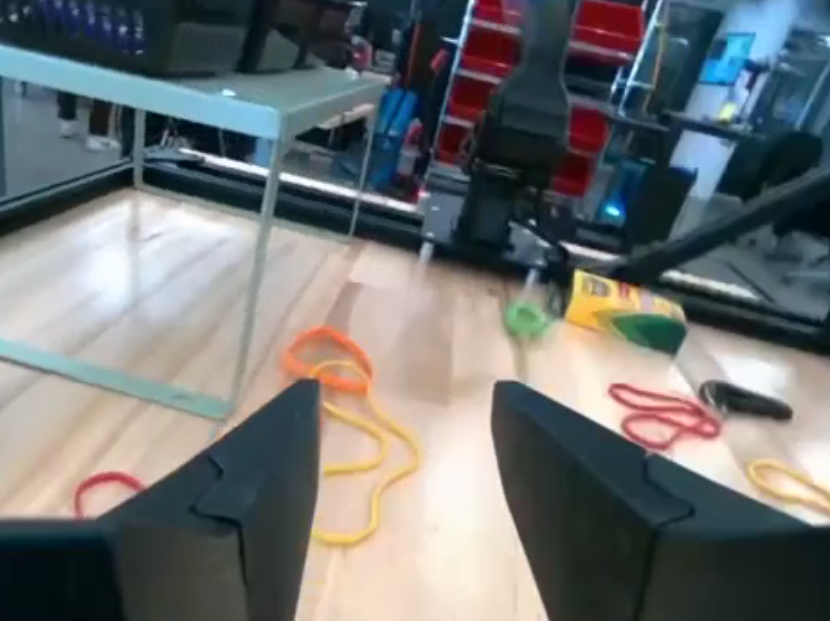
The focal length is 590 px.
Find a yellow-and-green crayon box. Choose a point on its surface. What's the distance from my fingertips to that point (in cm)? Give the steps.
Where the fingertips would meet: pixel (411, 411), depth ≈ 11.0 cm
Yellow-and-green crayon box: pixel (614, 306), depth ≈ 49.6 cm
Forward = object depth − fingertip depth = 49.6 − 11.0 = 38.6 cm
Right of the fingertips ≈ 20.9 cm
Down from the fingertips ≈ -2.1 cm
Distance = √(forward² + right² + down²) = √(38.6² + 20.9² + (-2.1)²) = 43.9 cm
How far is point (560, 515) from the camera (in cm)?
7.8
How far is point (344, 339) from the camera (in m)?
0.386
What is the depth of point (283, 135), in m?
0.236
